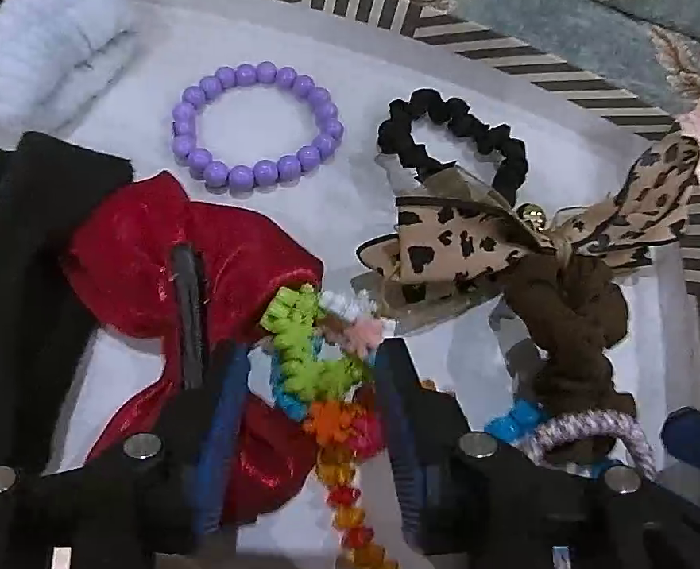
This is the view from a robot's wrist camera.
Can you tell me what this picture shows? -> A two-jawed gripper reaches over a white surface scattered with hair accessories and beaded items, including a red bow, a leopard-print bow and a purple beaded band.
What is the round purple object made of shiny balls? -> A beaded bracelet
What's the camera's distance to the shallow tray at pixel 480,34? Reply in plain English. -> Measured from the camera, the shallow tray at pixel 480,34 is 19.8 cm away.
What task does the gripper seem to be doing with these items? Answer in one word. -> Sorting
As seen in the photo, which lies farther from the camera: the black scrunchie at pixel 478,133 or the spot at pixel 186,251? Reply in plain English. -> In this photo, of the black scrunchie at pixel 478,133 and the spot at pixel 186,251, the more distant one is the black scrunchie.
